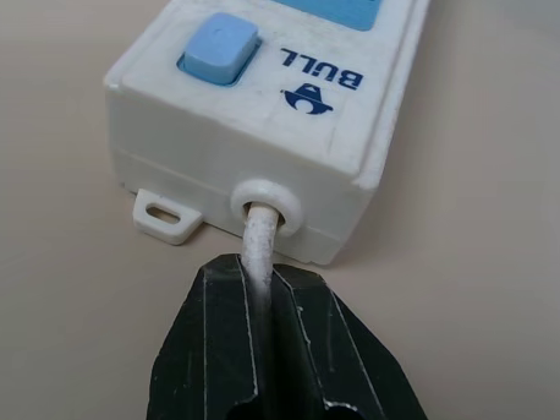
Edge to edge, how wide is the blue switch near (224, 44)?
0.5 in
